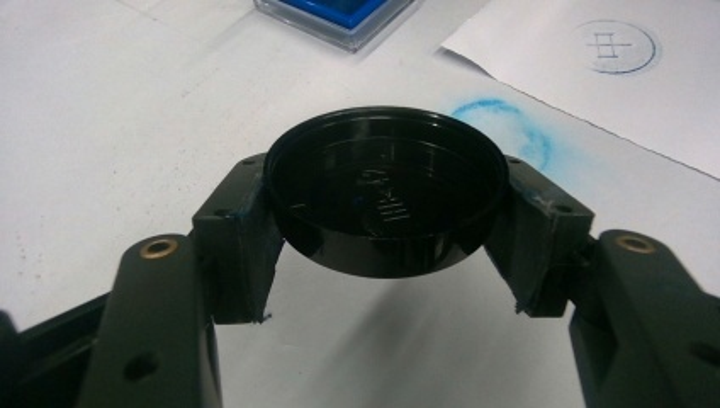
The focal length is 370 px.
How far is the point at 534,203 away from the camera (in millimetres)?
80

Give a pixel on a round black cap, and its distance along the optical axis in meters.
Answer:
(386,199), 0.102 meters

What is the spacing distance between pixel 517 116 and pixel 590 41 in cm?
6.3

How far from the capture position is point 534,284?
8.0 cm

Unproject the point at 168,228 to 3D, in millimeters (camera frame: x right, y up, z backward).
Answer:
(-85, -11, -164)

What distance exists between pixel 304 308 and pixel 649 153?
0.152m

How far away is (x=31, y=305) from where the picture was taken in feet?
0.504

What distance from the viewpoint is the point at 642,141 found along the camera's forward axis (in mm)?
153

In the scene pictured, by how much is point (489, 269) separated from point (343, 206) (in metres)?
0.067

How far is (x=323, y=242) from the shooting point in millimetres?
78

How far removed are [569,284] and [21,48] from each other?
1.169ft

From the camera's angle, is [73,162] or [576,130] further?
[73,162]

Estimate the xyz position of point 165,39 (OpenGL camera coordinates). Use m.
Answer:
(-0.127, 0.107, -0.238)

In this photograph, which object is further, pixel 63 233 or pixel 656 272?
pixel 63 233

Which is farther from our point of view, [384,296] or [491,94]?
[491,94]

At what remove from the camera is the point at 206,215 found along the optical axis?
74mm

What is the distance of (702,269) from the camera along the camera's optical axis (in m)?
0.126

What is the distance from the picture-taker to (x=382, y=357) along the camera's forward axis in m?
0.126
